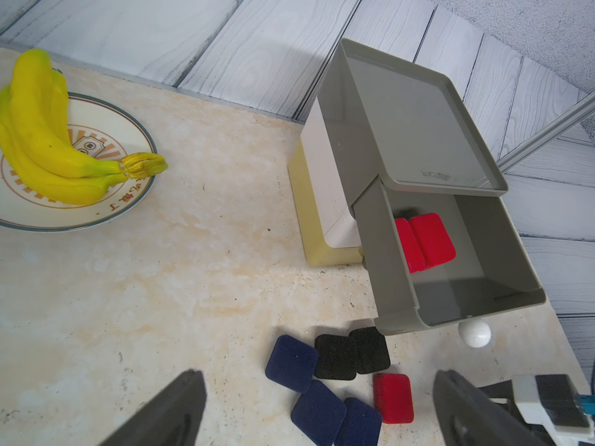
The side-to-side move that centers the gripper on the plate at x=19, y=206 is 33 centimetres to the left.
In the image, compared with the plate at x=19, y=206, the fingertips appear lower.
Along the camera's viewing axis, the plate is 28 centimetres out.
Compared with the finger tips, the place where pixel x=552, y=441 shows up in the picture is lower.
